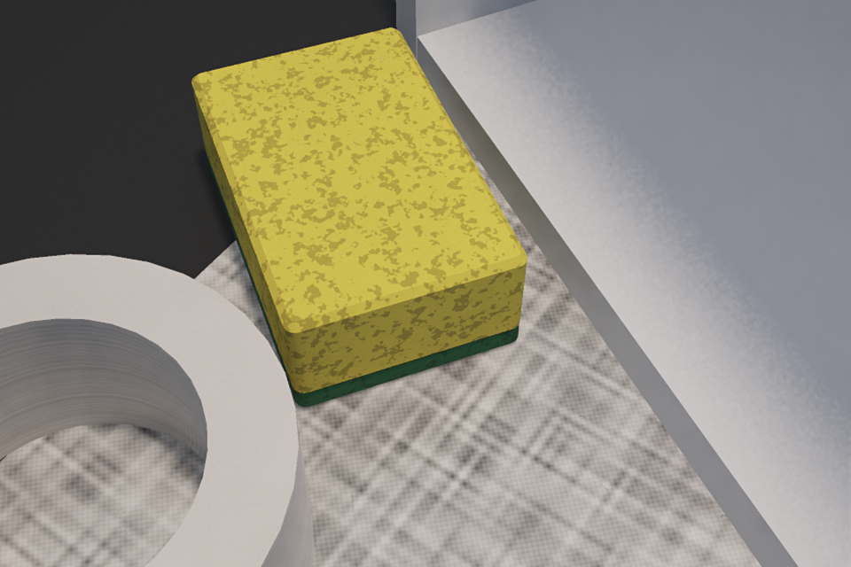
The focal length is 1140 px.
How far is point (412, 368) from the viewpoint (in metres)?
0.316

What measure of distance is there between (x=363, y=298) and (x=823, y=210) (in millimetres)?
145

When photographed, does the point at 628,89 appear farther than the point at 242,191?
Yes

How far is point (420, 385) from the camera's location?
31.7cm

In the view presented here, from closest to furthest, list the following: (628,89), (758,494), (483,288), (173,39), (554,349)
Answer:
(758,494), (483,288), (554,349), (628,89), (173,39)

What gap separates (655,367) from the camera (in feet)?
0.991

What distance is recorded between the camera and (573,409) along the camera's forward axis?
1.027 feet

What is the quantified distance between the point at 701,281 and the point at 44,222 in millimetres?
200

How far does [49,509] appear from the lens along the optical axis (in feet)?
0.962

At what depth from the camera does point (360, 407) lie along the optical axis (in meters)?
0.313

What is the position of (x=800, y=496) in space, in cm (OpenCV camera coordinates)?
(9.2, 5.2, 27.9)

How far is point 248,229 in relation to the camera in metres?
0.305

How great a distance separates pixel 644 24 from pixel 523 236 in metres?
0.095

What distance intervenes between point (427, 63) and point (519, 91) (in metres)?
0.036

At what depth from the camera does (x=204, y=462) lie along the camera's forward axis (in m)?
0.302

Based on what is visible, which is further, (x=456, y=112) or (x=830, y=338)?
(x=456, y=112)

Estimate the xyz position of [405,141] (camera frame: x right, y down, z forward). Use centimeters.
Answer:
(-0.6, -4.1, 32.4)

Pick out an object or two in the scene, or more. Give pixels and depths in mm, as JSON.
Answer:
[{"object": "sponge", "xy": [358, 214], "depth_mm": 306}]
